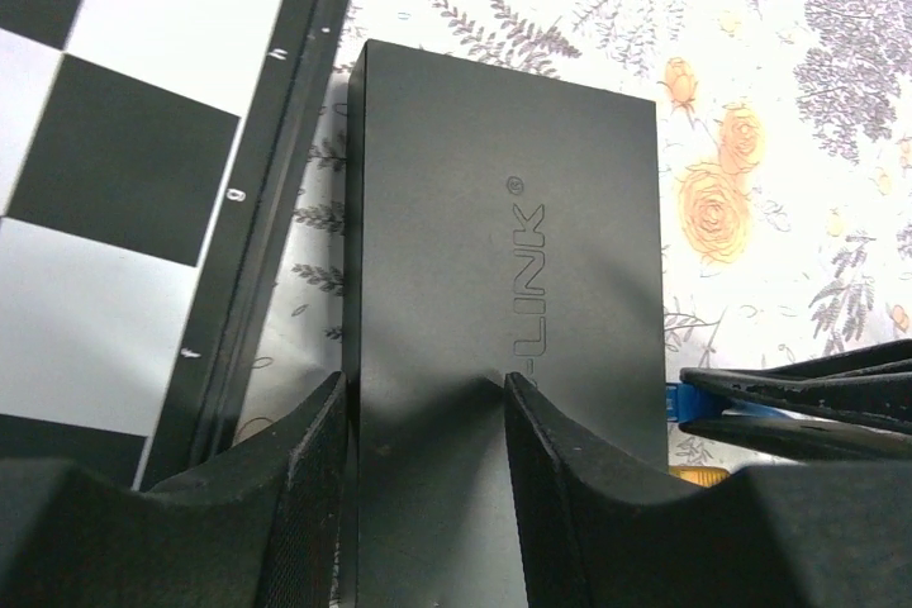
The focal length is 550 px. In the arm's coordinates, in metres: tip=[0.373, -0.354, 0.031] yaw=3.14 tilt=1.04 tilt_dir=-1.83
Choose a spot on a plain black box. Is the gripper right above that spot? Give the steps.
Plain black box: pixel (503, 250)
Where the gripper would land: (433, 378)
Gap right in the picture ≈ 0.018 m
Gap up in the picture ≈ 0.035 m
Picture right, in the arm's axes = (cos(yaw), sin(yaw)) = (cos(3.14), sin(3.14)) = (-1.000, 0.002)
Picture up, in the arm's axes = (-sin(yaw), cos(yaw)) = (-0.002, -1.000)
Move = gap right · picture right + gap up · picture up = 0.018 · (-1.000, 0.002) + 0.035 · (-0.002, -1.000) = (-0.018, -0.035) m
Goal = tip + move = (0.373, -0.354) + (-0.018, -0.035) = (0.355, -0.389) m
Length of the move = √((-0.018)² + (-0.035)²) = 0.039 m
Lined up (within 0.02 m)? 0.039 ≥ 0.02, so no
